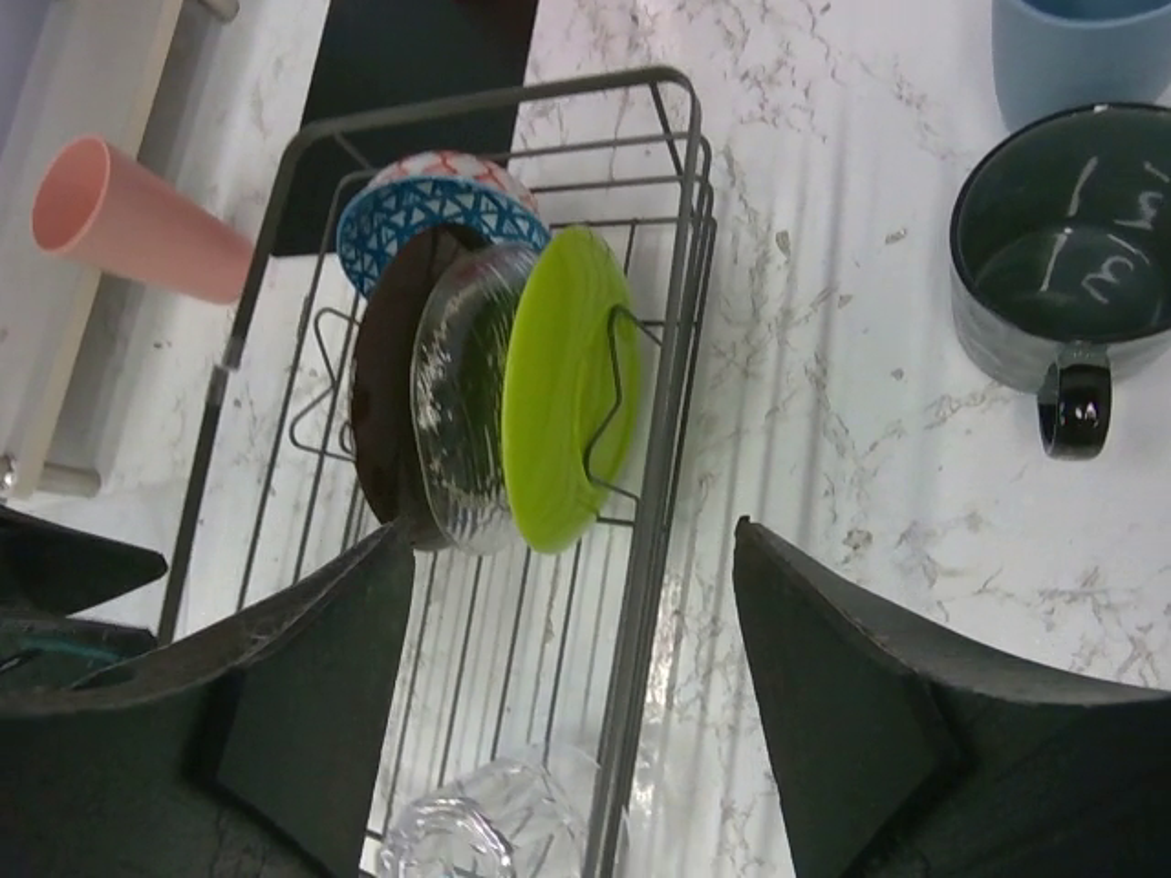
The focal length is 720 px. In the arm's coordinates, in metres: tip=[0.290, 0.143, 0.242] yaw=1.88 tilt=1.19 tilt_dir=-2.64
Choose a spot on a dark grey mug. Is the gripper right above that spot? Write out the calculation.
Dark grey mug: at (1062, 256)
Spot straight below the gripper: (783, 598)
Gap right in the image ≈ 0.138 m
Gap up in the image ≈ 0.145 m
Image right, in the arm's axes = (cos(yaw), sin(yaw)) = (cos(1.88), sin(1.88)) = (-0.304, 0.953)
Image up, in the arm's axes = (-sin(yaw), cos(yaw)) = (-0.953, -0.304)
Move = gap right · image right + gap up · image up = 0.138 · (-0.304, 0.953) + 0.145 · (-0.953, -0.304) = (-0.180, 0.087) m
Goal = tip + move = (0.290, 0.143) + (-0.180, 0.087) = (0.110, 0.230) m
Distance to move = √((-0.180)² + 0.087²) = 0.200 m
Lined up (within 0.02 m)? 0.200 ≥ 0.02, so no
